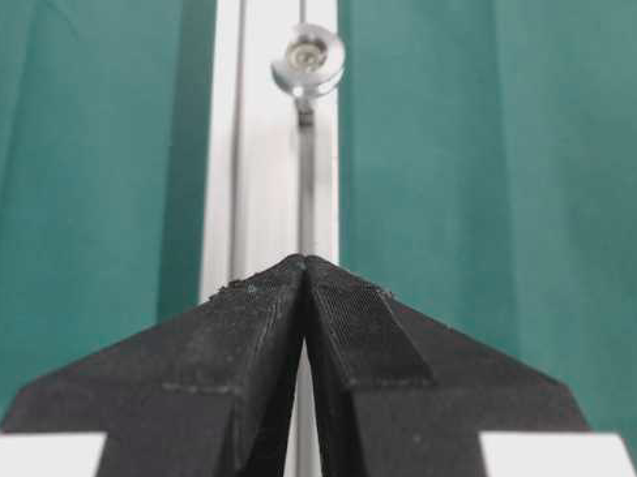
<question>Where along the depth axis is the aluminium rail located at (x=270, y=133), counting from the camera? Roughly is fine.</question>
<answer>Around 40 cm.</answer>
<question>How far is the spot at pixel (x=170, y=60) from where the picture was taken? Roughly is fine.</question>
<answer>43 cm from the camera.</answer>
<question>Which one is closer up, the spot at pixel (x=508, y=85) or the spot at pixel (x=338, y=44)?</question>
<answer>Pretty sure it's the spot at pixel (x=338, y=44).</answer>
